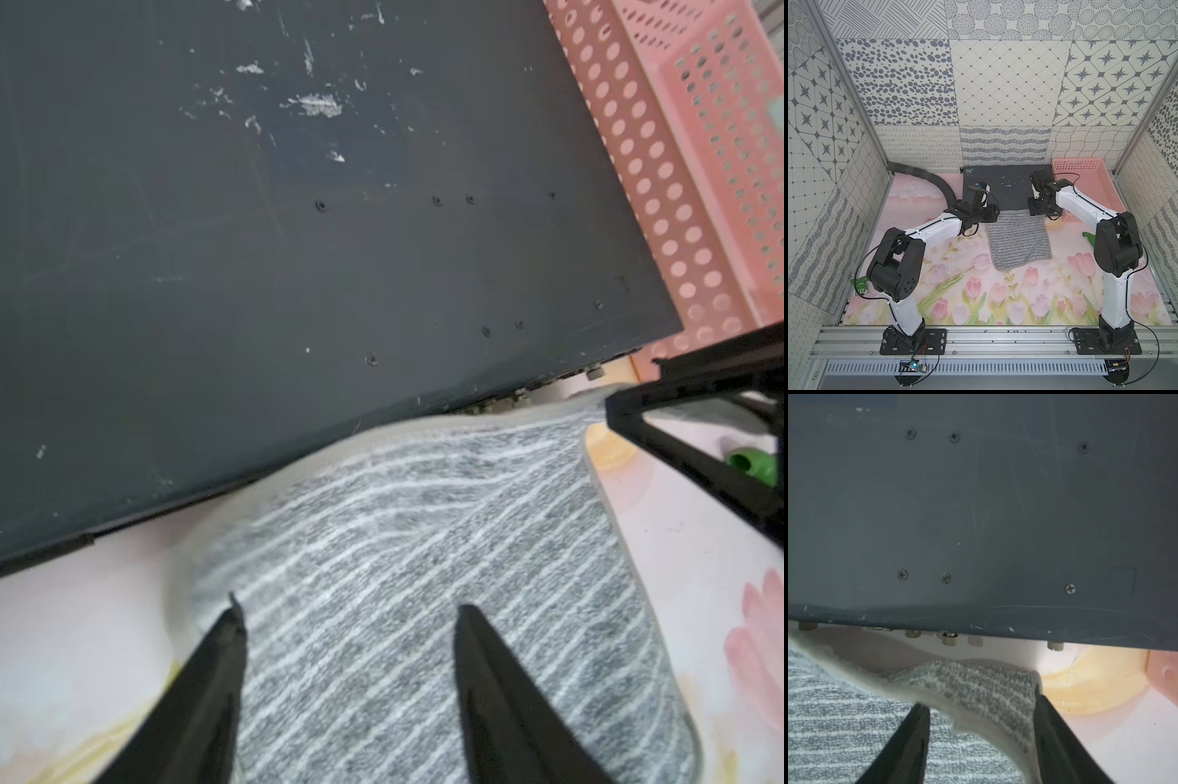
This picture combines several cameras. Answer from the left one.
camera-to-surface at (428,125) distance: 240mm
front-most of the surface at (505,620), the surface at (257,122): The surface at (257,122)
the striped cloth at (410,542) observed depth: 176mm
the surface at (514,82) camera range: 289mm
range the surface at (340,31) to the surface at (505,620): 292mm
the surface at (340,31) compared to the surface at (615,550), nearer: The surface at (340,31)
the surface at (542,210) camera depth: 268mm
